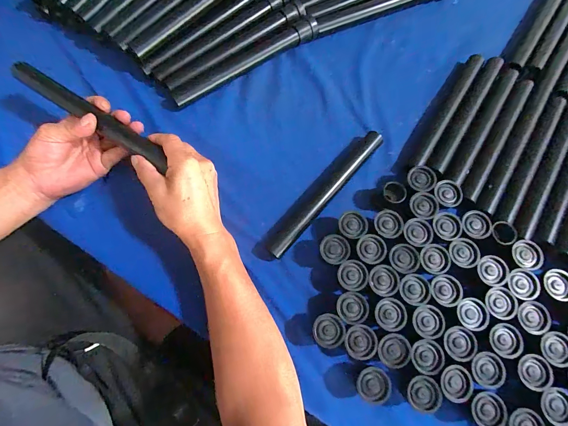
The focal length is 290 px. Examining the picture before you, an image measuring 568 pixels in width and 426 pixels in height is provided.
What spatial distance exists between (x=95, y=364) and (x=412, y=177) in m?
0.490

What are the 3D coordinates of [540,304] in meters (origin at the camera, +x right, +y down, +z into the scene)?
(0.289, 0.103, 0.330)

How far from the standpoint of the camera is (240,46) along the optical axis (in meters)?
0.446

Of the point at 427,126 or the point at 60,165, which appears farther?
the point at 427,126

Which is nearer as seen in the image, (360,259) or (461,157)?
(360,259)

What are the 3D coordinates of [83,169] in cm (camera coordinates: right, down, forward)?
(-25.6, -5.5, 37.4)

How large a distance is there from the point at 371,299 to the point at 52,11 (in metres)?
0.623

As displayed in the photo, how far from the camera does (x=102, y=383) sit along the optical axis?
15.27 inches

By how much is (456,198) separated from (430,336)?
0.560ft

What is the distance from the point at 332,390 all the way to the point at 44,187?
42.1cm

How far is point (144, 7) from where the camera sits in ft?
1.433

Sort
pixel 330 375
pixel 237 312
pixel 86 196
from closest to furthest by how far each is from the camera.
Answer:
pixel 237 312
pixel 330 375
pixel 86 196

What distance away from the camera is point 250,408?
26.4 centimetres

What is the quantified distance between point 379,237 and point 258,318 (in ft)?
0.559

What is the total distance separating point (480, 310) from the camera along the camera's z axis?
13.01 inches

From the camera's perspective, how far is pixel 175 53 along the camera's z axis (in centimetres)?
43.9

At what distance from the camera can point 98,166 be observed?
0.379 m

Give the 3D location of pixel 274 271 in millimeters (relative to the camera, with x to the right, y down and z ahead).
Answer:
(-12, 74, 375)

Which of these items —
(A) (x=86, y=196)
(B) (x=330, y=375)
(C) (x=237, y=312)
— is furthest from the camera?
(A) (x=86, y=196)

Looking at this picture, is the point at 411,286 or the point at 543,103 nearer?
the point at 411,286

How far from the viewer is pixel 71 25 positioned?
18.02 inches

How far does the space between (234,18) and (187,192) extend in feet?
1.034

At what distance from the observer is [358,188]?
414 mm
